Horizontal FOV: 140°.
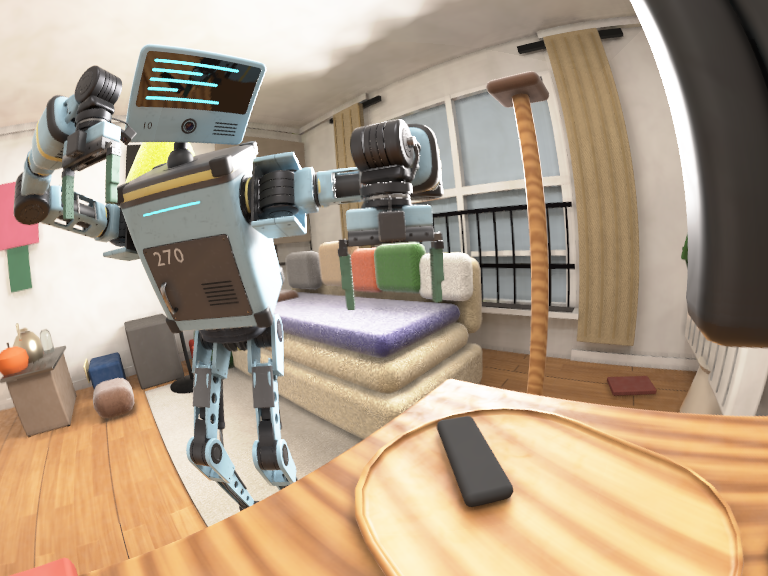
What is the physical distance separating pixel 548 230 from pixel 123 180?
390.3 centimetres

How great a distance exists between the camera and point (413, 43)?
2.044 metres

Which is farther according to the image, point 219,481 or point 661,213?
point 661,213

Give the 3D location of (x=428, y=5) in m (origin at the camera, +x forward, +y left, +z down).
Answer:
(1.534, -0.308, -1.958)

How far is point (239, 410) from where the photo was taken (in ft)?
5.992

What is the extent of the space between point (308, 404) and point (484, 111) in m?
2.643

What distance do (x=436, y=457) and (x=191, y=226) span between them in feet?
2.221

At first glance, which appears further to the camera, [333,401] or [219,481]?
[333,401]

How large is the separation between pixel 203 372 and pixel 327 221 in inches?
122.99

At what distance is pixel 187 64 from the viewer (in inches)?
17.67

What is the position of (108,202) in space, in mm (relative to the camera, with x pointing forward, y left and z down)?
(321, 403, -125)

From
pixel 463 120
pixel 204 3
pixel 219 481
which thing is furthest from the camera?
pixel 463 120

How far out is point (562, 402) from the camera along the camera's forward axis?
403 mm

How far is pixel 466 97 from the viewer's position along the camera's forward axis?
238.4 cm

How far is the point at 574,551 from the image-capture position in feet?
0.513

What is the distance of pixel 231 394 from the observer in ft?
6.759

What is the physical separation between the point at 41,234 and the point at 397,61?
373.3cm

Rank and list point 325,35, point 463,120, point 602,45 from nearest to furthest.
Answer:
point 602,45 < point 325,35 < point 463,120

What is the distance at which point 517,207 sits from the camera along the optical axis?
2240mm

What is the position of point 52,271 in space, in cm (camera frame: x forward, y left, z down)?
(174.2, 309.5, -15.4)

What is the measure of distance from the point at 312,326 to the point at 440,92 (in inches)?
91.74

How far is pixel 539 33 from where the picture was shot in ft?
5.574

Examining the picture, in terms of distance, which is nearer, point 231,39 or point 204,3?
point 204,3
